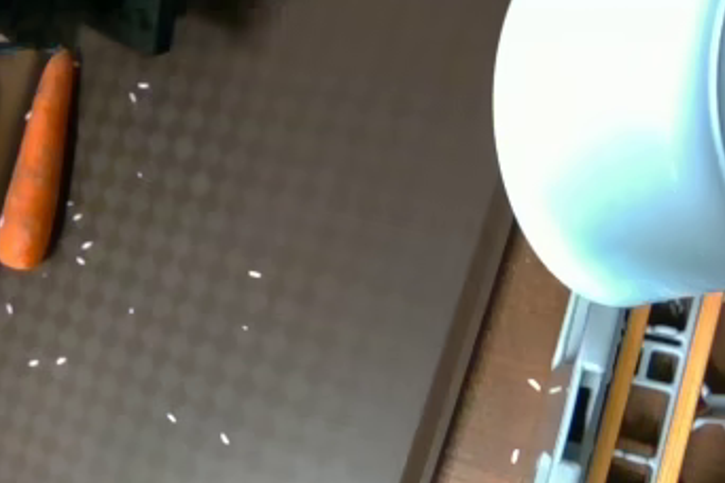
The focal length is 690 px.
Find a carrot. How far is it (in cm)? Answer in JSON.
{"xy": [37, 181], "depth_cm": 39.7}
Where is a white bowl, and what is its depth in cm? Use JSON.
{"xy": [696, 64], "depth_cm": 15.5}
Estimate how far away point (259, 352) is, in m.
0.36
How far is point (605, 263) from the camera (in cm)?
18.8
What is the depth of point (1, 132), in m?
0.44
